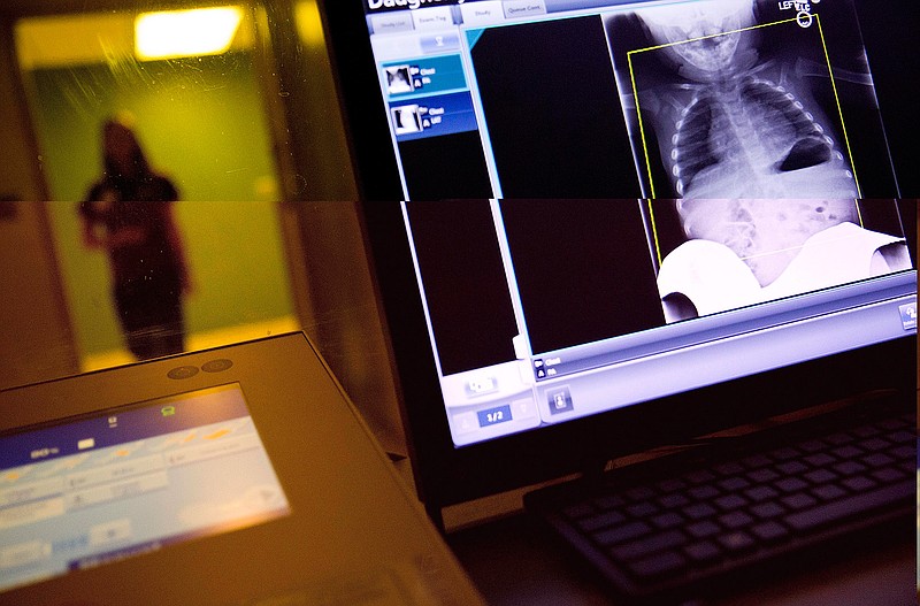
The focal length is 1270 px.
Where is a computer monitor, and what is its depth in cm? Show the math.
Pixel: (630, 323)
Edge pixels: (396, 351), (915, 291)
Size in the image = √((915 - 396)² + (351 - 291)²) = 522 px
Actual size ≈ 35.0 cm
Depth = focal length · actual size / size in the image = 1270 · 35.0 / 522 = 85.2 cm
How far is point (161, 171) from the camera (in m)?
0.787
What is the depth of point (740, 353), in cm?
87.0
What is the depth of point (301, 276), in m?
0.946
